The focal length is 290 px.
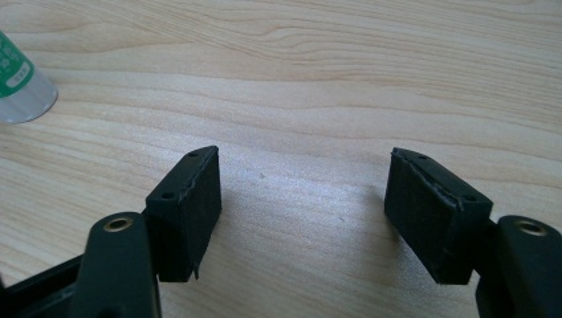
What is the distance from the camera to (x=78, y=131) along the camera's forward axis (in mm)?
121

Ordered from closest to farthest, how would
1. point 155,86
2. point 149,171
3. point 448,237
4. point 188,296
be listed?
point 448,237 → point 188,296 → point 149,171 → point 155,86

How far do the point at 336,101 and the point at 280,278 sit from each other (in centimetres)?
7.9

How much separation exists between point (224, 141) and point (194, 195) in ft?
0.170

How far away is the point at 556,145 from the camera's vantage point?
120 mm

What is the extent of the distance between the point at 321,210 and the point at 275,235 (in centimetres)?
1.9

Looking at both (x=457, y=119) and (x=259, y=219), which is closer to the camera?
(x=259, y=219)

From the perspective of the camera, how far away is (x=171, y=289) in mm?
92

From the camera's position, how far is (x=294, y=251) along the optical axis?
0.098 m

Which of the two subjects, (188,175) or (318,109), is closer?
(188,175)

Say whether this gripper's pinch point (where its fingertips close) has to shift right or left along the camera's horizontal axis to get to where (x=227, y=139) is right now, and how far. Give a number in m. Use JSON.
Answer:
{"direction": "left", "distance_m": 0.031}

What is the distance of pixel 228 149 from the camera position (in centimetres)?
11.7

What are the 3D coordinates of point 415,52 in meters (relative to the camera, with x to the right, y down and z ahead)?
(0.069, -0.054, 0.146)

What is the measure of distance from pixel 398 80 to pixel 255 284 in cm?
11.0

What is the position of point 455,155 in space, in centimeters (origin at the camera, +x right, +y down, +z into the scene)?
(7.1, -0.1, 11.7)

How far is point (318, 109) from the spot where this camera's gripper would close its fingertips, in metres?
0.033

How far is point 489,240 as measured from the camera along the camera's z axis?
6.2 cm

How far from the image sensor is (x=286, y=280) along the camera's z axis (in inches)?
3.69

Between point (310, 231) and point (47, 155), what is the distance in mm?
109

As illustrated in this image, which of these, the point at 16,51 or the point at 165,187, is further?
the point at 16,51

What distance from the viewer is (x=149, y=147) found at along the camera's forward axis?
0.117m

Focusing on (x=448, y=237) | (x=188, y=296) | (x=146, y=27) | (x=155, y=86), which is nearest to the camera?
(x=448, y=237)

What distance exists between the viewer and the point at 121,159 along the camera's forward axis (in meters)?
0.115

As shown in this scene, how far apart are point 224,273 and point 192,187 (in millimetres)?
40

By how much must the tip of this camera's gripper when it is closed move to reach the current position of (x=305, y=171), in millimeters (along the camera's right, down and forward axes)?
(1, -2, 0)

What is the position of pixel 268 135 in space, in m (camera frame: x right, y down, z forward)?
(-0.005, -0.010, 0.121)

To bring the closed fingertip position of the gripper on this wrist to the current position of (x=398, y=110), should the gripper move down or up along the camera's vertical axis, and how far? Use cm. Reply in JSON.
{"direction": "up", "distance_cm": 2.8}
